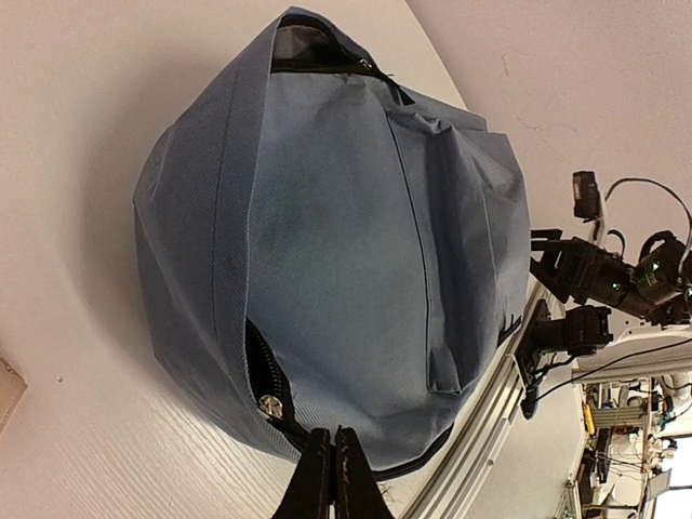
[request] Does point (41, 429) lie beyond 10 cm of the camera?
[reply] yes
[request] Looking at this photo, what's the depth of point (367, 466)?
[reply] 7.1 cm
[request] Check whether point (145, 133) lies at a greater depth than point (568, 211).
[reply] no
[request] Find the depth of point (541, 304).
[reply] 67.1 cm
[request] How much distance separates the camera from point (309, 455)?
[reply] 7.6 cm
